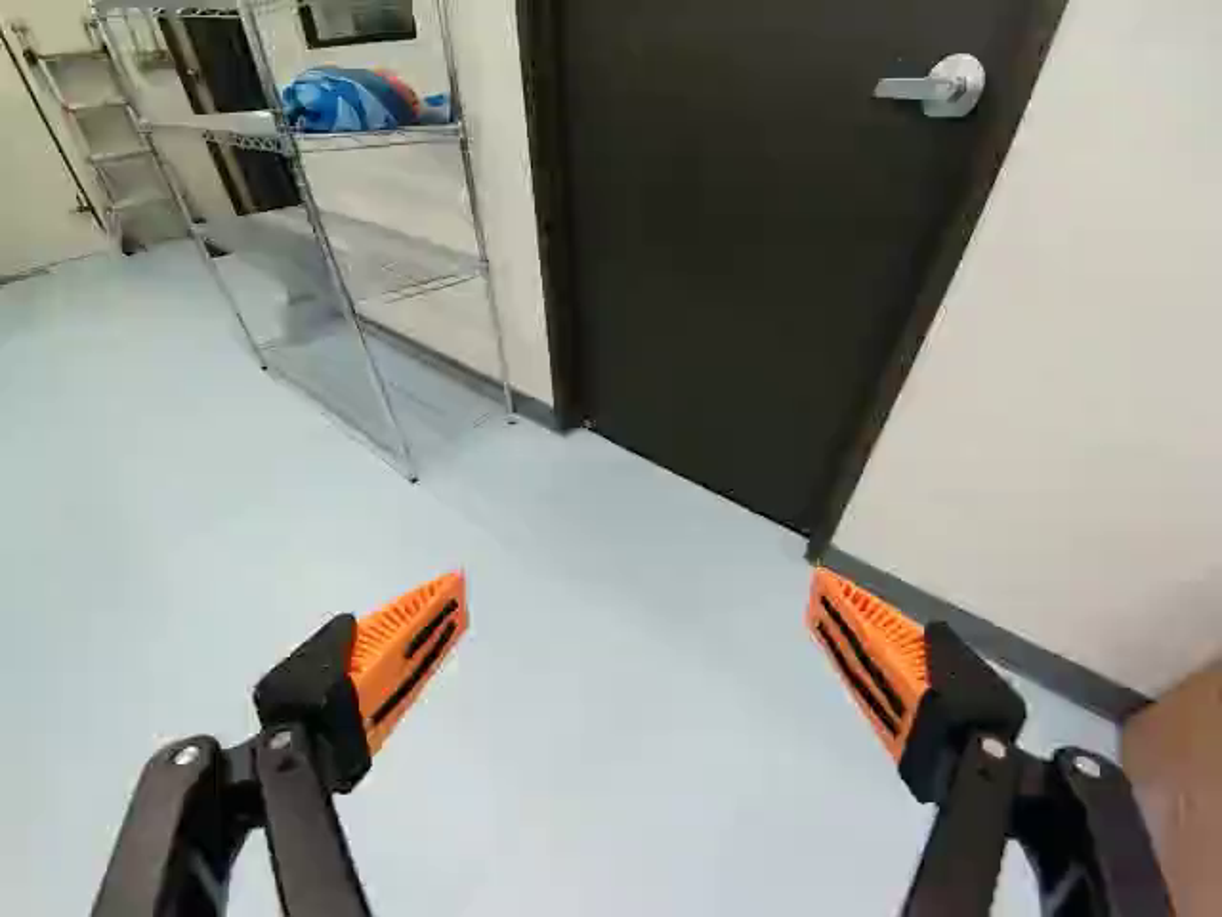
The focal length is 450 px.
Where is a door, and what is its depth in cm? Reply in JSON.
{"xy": [745, 251], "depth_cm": 95.3}
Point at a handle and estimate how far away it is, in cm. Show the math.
Pixel: (946, 86)
Endpoints: (877, 85), (984, 85)
Size in the image = 984 − 877 = 107 px
Real size ≈ 14.5 cm
Distance from the camera = focal length × real size ÷ size in the image = 450 × 14.5 ÷ 107 = 61.0 cm
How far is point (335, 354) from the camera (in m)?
2.015
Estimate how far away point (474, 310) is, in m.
1.539
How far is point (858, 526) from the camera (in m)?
1.034
